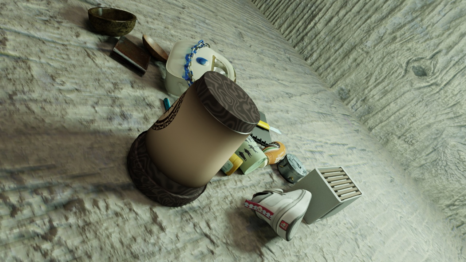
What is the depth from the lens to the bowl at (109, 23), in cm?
89.5
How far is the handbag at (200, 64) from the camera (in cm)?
94.2
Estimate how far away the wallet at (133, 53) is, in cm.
90.3
